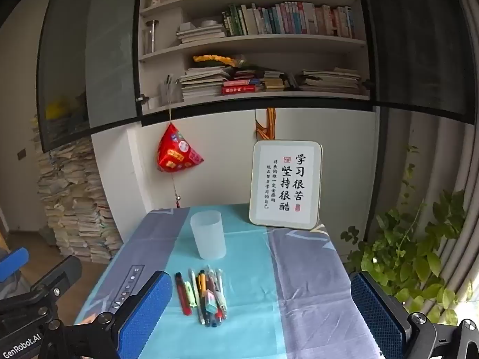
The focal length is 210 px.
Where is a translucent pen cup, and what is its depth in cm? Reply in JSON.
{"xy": [212, 248], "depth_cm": 46.8}
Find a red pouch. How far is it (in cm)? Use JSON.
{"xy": [176, 155], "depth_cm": 73.2}
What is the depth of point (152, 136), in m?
0.803
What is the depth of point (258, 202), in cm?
60.0
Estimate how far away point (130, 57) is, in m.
0.612
